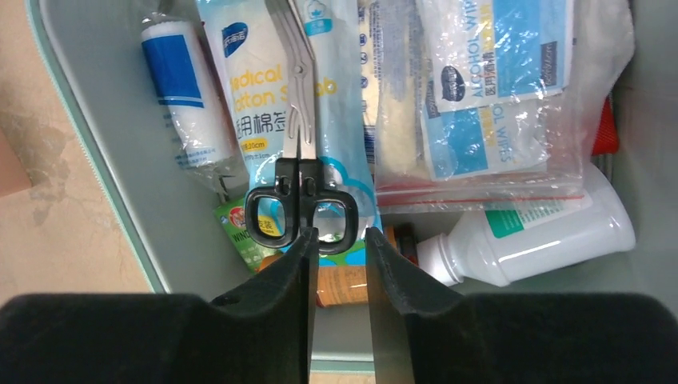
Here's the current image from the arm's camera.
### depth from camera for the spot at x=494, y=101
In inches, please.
5.5

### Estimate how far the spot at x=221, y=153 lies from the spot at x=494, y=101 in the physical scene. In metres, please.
0.153

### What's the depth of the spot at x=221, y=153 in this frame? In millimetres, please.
210

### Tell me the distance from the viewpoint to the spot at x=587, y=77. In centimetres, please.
13.2

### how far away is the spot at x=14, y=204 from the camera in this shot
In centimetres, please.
33.1

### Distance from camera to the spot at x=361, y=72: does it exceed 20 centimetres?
No.

